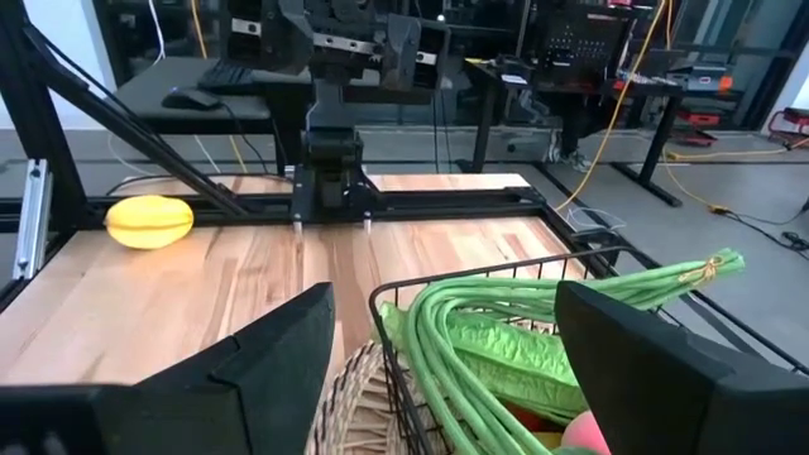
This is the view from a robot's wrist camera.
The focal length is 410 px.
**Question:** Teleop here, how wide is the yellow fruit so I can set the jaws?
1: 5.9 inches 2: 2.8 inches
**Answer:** 2

